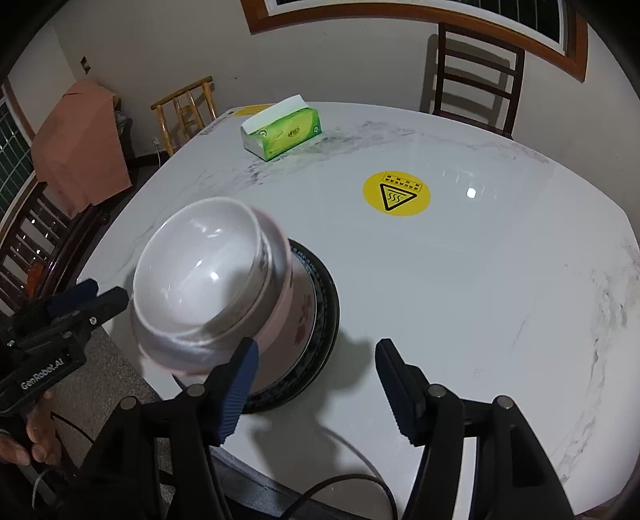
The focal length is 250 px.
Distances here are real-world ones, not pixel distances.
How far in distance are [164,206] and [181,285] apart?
320 mm

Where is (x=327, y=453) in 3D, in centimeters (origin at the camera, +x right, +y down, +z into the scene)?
(1.1, 16.0, 18.0)

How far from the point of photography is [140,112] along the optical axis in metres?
1.318

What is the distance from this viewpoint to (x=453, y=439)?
0.050 meters

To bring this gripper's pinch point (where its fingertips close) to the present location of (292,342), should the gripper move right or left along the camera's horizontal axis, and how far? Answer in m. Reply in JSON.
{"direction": "left", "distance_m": 0.022}

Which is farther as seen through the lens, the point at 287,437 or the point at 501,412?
the point at 287,437

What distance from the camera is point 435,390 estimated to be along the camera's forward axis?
72 millimetres

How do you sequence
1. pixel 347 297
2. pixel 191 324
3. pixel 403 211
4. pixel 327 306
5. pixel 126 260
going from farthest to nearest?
pixel 126 260 → pixel 403 211 → pixel 347 297 → pixel 327 306 → pixel 191 324

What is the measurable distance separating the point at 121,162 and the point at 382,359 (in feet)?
7.702

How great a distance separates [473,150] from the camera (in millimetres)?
356

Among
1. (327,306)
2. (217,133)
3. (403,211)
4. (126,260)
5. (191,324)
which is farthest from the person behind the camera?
(217,133)

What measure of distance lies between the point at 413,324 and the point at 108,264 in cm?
54.7

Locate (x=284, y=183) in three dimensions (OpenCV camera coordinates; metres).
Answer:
(-0.050, -0.146, 0.368)

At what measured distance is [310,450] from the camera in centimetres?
18.4

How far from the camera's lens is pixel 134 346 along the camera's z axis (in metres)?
0.266

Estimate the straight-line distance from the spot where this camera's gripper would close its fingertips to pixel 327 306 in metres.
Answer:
0.097

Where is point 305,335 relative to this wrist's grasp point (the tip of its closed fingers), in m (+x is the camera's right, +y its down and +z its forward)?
(-0.010, 0.014, 0.075)

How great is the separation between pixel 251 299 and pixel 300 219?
19.6cm

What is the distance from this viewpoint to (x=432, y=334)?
21.9 cm

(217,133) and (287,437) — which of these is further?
(217,133)

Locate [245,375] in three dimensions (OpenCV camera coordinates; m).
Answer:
(-0.029, 0.041, 0.092)

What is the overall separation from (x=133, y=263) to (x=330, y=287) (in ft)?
1.194

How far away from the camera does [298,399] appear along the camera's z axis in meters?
0.210

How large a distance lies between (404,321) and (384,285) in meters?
0.045

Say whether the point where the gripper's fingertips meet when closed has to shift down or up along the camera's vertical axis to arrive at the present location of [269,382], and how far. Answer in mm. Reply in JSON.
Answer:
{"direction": "down", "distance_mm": 49}

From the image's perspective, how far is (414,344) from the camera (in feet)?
0.715

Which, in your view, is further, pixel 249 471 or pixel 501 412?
pixel 249 471
